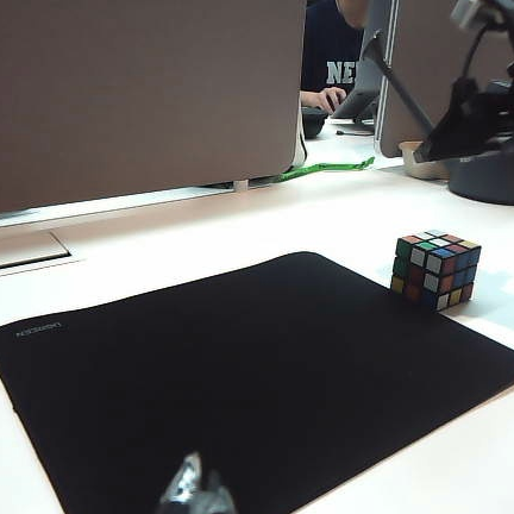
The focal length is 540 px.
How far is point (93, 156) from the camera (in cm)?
72.3
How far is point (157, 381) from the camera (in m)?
0.40
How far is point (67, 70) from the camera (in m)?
0.66
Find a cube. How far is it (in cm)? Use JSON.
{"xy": [434, 263], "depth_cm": 50.6}
